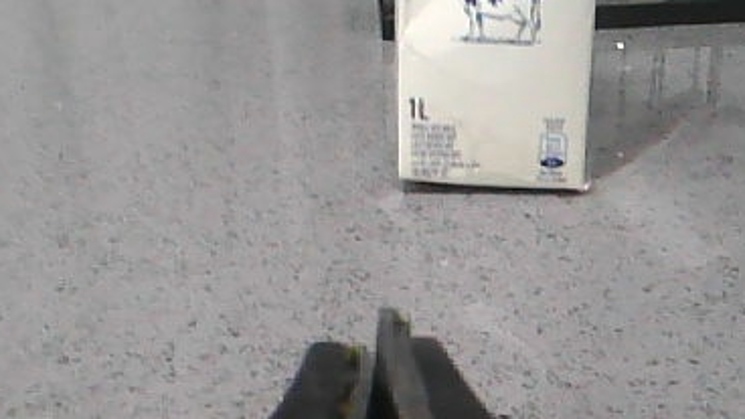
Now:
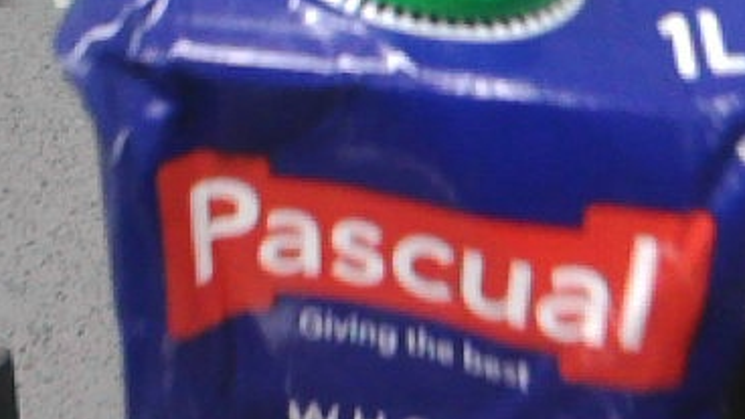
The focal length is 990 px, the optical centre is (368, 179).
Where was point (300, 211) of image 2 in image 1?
out of view
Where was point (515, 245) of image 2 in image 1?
out of view
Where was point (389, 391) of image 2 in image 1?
out of view
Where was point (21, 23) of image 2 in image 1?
out of view
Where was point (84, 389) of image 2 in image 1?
[316, 85]
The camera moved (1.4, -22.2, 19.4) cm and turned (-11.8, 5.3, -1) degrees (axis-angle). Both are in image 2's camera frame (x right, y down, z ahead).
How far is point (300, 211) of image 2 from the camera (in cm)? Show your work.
Match in image 1: out of view, so can't triangulate
Depth ≈ 10.0 cm
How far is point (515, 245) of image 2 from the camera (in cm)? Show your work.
Match in image 1: out of view, so can't triangulate
Depth ≈ 9.7 cm
